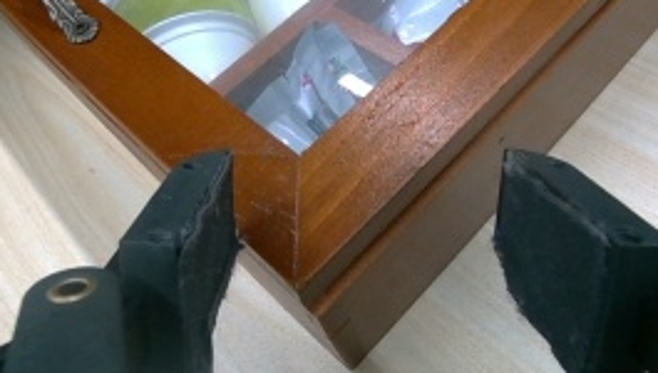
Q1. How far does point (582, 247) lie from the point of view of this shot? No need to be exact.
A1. I'd say 73 mm.

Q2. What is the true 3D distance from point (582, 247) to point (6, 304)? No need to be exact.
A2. About 186 mm apart.

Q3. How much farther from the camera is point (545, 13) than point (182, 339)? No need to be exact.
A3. 53 mm farther.

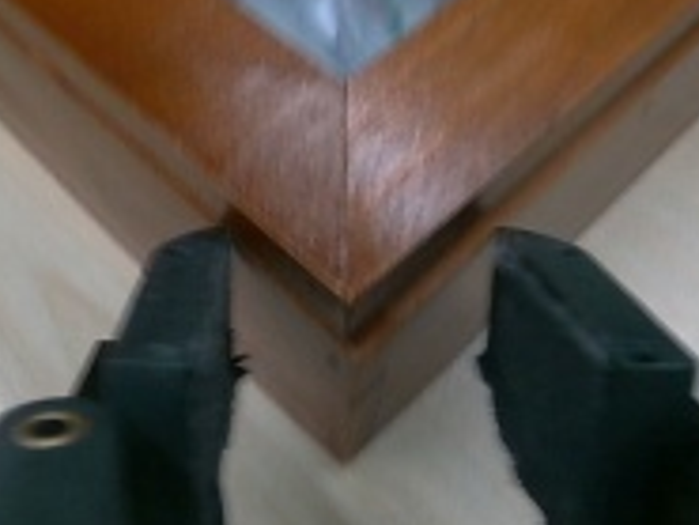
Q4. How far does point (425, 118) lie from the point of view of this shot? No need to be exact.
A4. I'd say 98 mm.

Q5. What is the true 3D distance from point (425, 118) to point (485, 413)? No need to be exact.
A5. About 69 mm apart.

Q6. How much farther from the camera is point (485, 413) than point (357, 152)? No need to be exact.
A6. 66 mm farther.

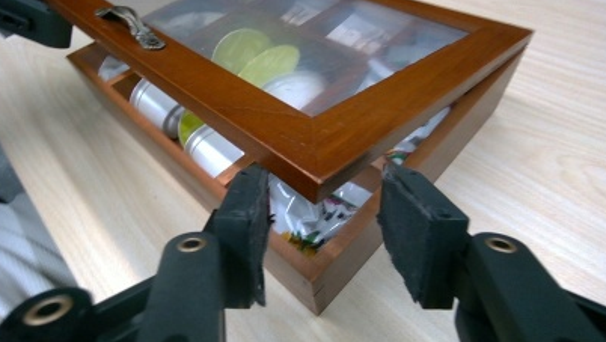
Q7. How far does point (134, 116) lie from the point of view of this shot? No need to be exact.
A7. I'd say 189 mm.

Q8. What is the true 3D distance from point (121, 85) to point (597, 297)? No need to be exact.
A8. About 298 mm apart.

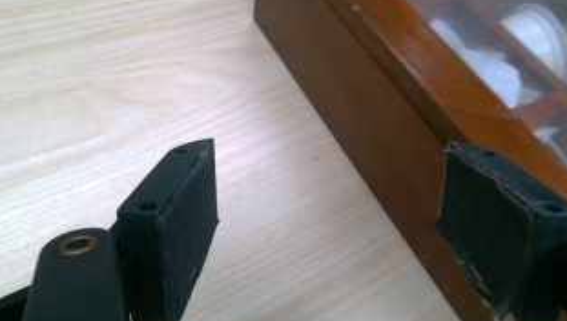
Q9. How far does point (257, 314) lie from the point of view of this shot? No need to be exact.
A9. I'd say 139 mm.

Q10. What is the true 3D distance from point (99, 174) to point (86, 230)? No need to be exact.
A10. About 93 mm apart.

